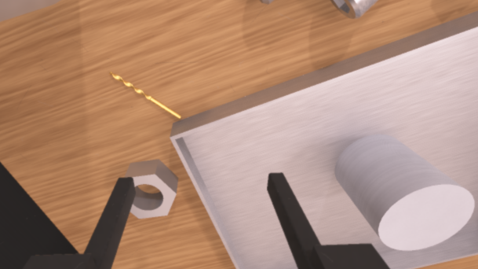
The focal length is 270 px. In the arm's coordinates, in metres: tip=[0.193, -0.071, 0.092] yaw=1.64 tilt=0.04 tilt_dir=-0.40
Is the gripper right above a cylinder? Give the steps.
Cylinder: at (402, 193)
Where the gripper would land: (201, 123)
Error right in the picture ≈ 0.109 m
Error up in the picture ≈ -0.019 m
Picture right, in the arm's axes = (cos(yaw), sin(yaw)) = (cos(1.64), sin(1.64)) = (-0.069, 0.998)
Picture up, in the arm's axes = (-sin(yaw), cos(yaw)) = (-0.998, -0.069)
Move = error right × picture right + error up × picture up = 0.109 × (-0.069, 0.998) + (-0.019) × (-0.998, -0.069) = (0.011, 0.110) m
Goal = tip + move = (0.193, -0.071) + (0.011, 0.110) = (0.204, 0.039) m
Distance to move = √(0.011² + 0.110²) = 0.111 m
Lined up (within 0.02 m)? 0.111 ≥ 0.02, so no
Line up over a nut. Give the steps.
Nut: at (155, 178)
Where the gripper would land: (201, 123)
Error right in the picture ≈ -0.032 m
Error up in the picture ≈ -0.033 m
Picture right, in the arm's axes = (cos(yaw), sin(yaw)) = (cos(1.64), sin(1.64)) = (-0.069, 0.998)
Picture up, in the arm's axes = (-sin(yaw), cos(yaw)) = (-0.998, -0.069)
Move = error right × picture right + error up × picture up = -0.032 × (-0.069, 0.998) + (-0.033) × (-0.998, -0.069) = (0.035, -0.030) m
Goal = tip + move = (0.193, -0.071) + (0.035, -0.030) = (0.228, -0.101) m
Distance to move = √(0.035² + (-0.030)²) = 0.046 m
Already lined up (within 0.02 m)? 0.046 ≥ 0.02, so no
